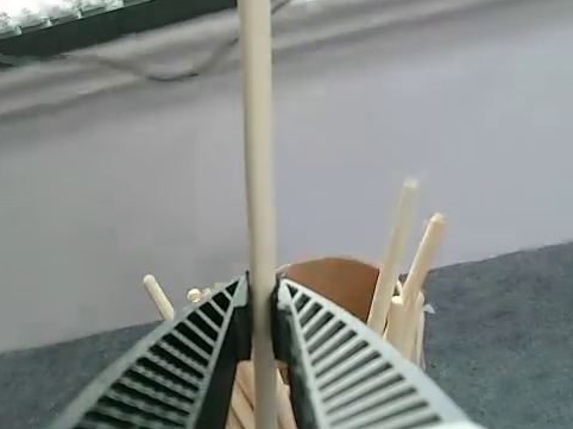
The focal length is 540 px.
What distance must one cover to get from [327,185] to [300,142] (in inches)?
2.03

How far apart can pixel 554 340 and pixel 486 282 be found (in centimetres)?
8.2

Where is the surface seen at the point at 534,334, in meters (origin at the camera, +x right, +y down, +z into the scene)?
(0.190, 0.092, 0.414)

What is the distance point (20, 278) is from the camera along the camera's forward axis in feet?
1.73

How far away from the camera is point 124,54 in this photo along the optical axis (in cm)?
40.6

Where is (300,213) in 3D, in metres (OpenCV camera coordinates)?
(0.013, -0.001, 0.505)

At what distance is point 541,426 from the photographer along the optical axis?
1.158 ft

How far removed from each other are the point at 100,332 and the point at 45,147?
0.21 meters

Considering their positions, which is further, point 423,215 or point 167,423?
point 423,215

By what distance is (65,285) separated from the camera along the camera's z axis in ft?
1.75

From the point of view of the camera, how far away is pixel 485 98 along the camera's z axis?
1.466ft

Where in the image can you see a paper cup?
(327,277)

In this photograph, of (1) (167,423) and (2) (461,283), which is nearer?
(1) (167,423)

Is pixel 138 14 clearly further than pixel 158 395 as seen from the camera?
Yes

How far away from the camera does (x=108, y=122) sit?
17.37 inches

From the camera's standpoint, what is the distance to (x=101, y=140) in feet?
1.48

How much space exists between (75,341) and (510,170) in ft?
1.52

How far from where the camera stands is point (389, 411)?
0.08m
